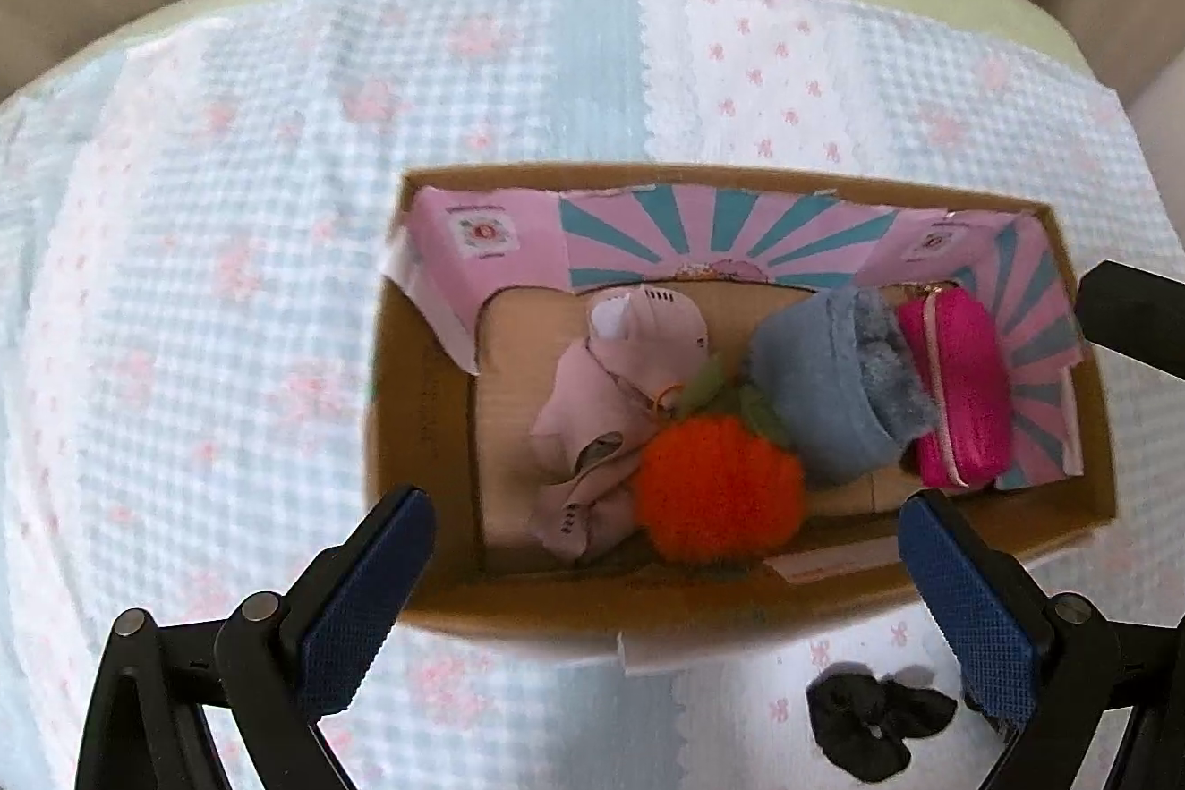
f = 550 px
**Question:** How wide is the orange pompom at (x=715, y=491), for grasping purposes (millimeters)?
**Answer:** Roughly 74 millimeters.

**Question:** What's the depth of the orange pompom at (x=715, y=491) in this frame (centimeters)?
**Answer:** Roughly 22.1 centimeters.

